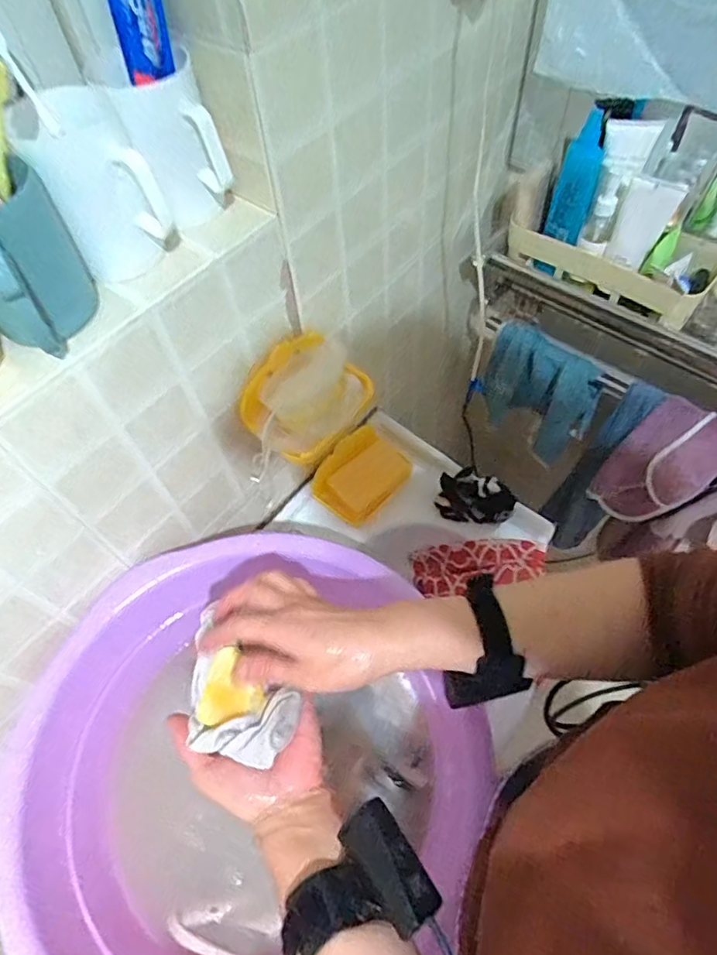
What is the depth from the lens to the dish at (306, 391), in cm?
61.4
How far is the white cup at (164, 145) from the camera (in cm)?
46.6
